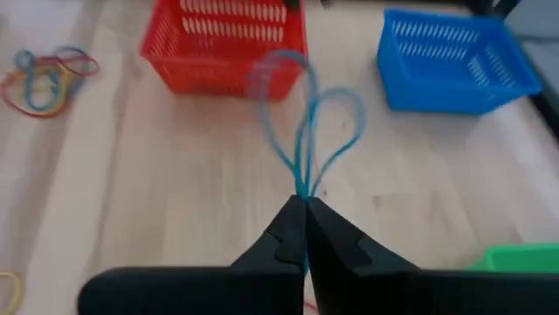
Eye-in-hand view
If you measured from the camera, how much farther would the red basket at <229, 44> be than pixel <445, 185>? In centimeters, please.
It's 5.1 cm deeper.
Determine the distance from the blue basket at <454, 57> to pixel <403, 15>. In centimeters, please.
Roughly 10.5 cm.
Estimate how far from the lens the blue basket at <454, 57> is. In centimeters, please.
It's roughly 37.6 cm from the lens.
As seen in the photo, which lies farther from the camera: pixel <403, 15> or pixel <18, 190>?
Pixel <403, 15>.
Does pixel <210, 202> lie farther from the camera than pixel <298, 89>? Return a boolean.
false
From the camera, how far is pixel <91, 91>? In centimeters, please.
Somewhere near 28.6 cm.
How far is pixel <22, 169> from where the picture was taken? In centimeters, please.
The depth is 23.9 cm.
